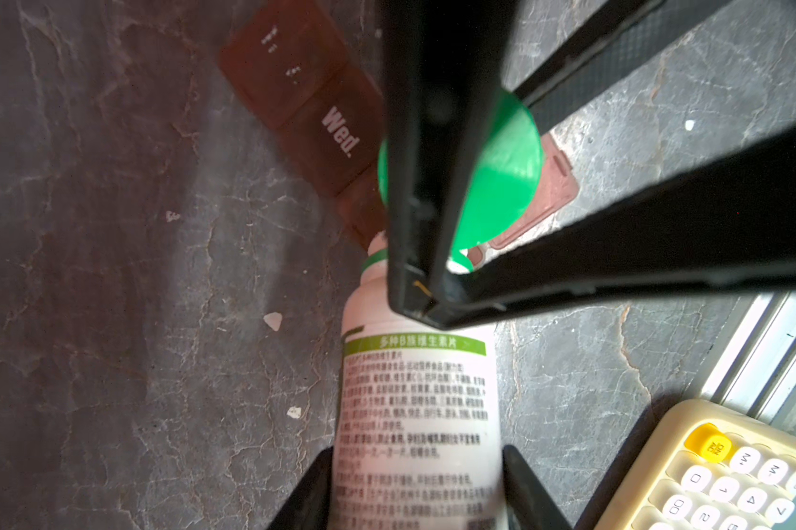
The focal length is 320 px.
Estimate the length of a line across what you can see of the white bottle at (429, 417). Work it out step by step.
True span ≈ 4.2 cm
Edges: (337, 417), (498, 417)
Span in pixels = 498 - 337 = 161 px
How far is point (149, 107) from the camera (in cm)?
12.9
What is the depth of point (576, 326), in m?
0.17
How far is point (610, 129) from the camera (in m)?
0.15
